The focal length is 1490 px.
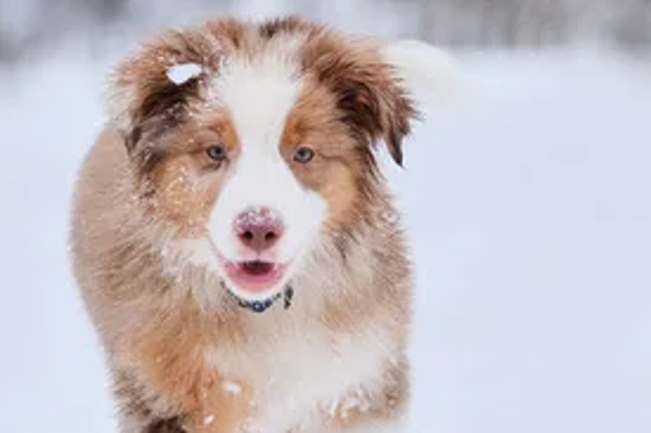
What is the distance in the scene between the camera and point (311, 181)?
4109mm

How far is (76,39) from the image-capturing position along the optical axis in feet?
75.2

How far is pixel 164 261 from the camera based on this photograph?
425 centimetres

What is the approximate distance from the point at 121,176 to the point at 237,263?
3.31 ft

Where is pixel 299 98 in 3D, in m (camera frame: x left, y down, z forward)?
(0.07, -0.32, 4.10)

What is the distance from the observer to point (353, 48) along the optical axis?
4381 millimetres

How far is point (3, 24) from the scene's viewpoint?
22471mm

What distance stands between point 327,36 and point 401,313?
870 mm

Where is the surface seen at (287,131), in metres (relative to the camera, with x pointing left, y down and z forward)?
(0.10, -0.23, 4.04)

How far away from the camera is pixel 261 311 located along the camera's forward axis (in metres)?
4.22

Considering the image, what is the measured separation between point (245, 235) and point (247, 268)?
126mm

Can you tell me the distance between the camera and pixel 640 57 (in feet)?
69.6

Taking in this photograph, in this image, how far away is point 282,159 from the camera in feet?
13.2

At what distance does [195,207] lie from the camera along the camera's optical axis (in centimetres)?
411

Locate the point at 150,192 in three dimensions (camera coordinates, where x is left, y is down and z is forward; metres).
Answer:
(0.50, -0.07, 4.31)

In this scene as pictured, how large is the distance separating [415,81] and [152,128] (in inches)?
31.5
